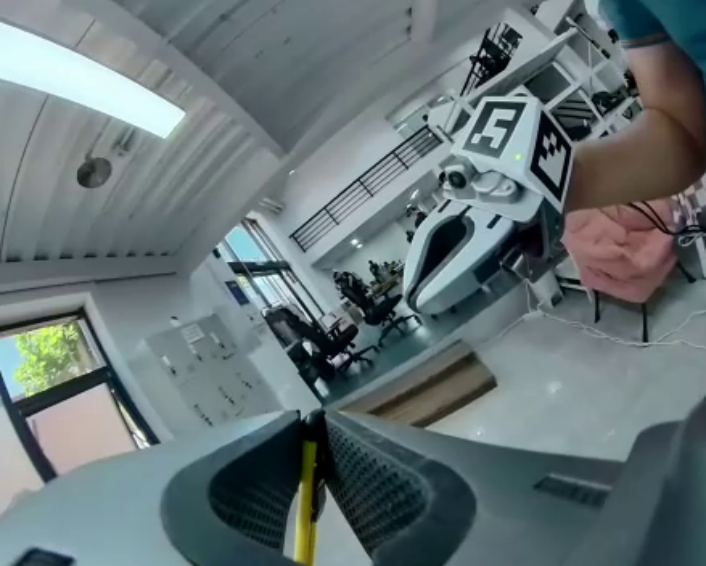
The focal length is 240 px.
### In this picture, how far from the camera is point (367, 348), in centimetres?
Approx. 379.1 cm

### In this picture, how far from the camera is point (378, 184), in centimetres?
Approx. 672.6 cm

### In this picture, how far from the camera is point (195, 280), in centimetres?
Approx. 315.9 cm

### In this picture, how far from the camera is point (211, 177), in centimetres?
Approx. 221.4 cm

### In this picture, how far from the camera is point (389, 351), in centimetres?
Approx. 352.5 cm

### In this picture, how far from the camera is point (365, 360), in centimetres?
Approx. 368.0 cm

